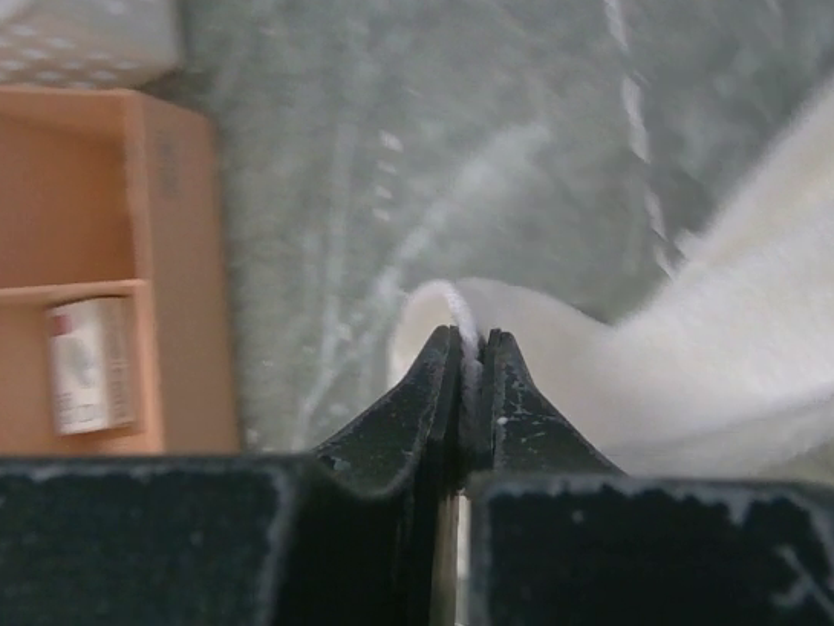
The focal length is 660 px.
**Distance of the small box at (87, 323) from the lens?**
The depth is 27.5 cm.

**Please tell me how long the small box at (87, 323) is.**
5.4 cm or so.

